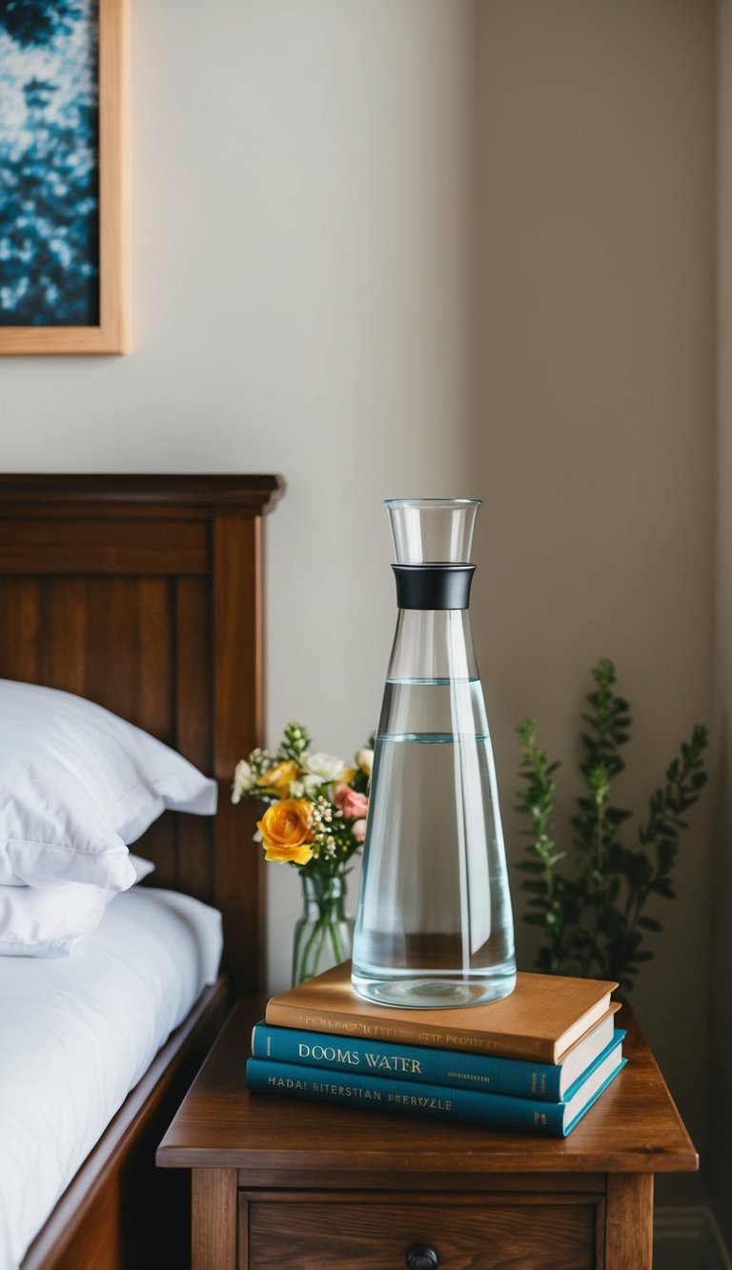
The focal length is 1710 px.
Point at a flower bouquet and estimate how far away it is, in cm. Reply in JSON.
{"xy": [311, 835], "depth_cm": 115.7}
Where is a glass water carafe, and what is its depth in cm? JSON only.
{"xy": [433, 789], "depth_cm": 103.9}
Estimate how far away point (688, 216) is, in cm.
134.7
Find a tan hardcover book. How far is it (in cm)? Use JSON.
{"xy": [461, 1028], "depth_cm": 97.7}
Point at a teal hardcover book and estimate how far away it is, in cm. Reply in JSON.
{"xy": [437, 1097], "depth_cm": 98.3}
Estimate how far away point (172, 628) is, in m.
1.329
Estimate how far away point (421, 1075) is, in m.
0.986
